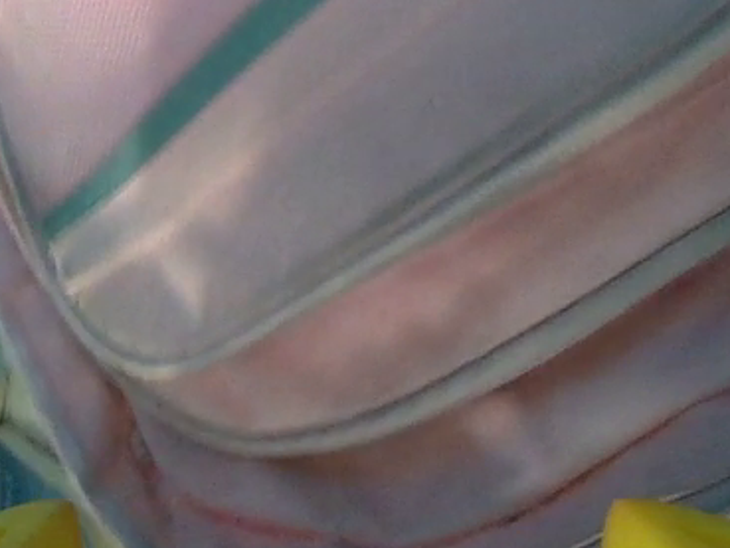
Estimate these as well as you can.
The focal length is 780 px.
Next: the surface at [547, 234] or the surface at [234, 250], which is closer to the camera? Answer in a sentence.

The surface at [547, 234] is nearer the lens.

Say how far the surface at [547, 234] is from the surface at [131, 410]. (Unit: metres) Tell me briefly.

Roughly 0.135 metres in a straight line.

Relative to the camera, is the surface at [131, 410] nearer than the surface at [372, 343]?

no

